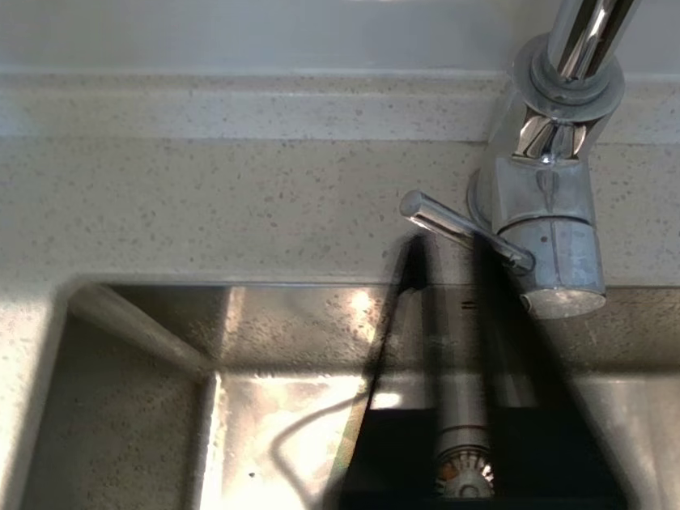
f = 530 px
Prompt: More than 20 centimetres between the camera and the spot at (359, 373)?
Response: yes

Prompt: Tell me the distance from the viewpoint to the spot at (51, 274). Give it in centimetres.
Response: 32.0

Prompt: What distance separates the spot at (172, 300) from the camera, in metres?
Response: 0.342

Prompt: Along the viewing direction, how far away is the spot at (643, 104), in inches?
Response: 11.4

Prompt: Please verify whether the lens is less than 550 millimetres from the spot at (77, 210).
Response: yes

